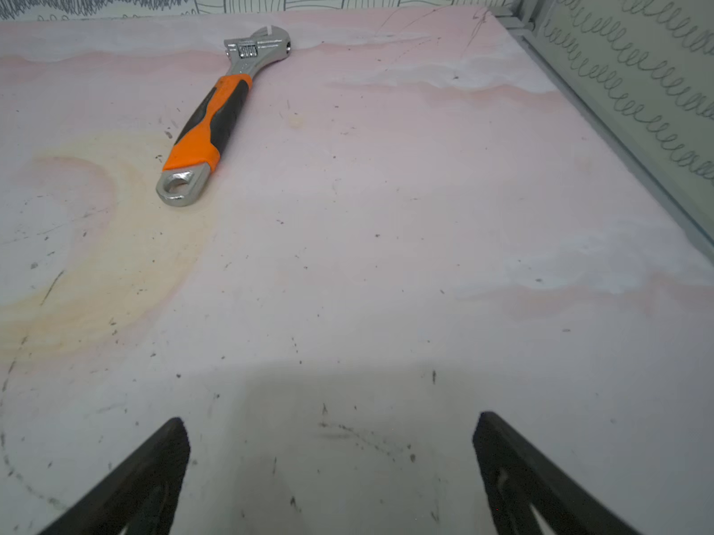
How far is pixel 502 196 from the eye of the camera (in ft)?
0.641

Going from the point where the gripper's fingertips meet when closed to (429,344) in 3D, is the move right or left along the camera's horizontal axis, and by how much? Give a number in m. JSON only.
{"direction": "right", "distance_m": 0.042}

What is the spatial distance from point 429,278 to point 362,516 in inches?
3.94

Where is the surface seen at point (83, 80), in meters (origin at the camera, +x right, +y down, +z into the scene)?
(-0.227, -0.144, 0.224)

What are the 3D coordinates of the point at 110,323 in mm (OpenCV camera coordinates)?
(-117, 25, 131)

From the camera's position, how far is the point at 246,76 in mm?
218

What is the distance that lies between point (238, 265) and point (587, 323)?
0.175m

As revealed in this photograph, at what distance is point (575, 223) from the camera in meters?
0.190

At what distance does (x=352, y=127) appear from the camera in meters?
0.218

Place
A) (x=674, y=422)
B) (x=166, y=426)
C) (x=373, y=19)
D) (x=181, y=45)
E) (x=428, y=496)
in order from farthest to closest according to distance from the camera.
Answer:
(x=373, y=19)
(x=181, y=45)
(x=674, y=422)
(x=428, y=496)
(x=166, y=426)

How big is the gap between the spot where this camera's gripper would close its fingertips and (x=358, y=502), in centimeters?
3.5

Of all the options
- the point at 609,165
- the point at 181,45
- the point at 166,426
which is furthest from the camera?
the point at 181,45

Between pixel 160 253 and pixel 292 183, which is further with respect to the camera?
pixel 292 183

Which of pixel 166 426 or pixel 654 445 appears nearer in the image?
pixel 166 426

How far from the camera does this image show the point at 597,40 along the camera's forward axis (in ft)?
1.041

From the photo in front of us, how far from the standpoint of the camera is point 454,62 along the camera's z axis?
0.276 meters

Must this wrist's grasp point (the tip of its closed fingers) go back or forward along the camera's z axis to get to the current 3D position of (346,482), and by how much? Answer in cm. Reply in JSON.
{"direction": "forward", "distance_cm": 1.7}

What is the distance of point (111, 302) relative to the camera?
13.6 centimetres

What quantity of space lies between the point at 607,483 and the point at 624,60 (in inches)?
13.30

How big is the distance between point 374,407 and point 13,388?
0.501 ft

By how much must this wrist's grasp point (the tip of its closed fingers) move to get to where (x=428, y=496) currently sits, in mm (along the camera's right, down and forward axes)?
(35, 29, 19)

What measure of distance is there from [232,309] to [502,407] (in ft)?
0.414

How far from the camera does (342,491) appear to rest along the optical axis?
0.112 meters

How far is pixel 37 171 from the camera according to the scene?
0.172 m

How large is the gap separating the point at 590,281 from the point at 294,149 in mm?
186

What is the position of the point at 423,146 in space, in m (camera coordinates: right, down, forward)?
(0.045, -0.079, 0.214)

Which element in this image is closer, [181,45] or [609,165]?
[609,165]
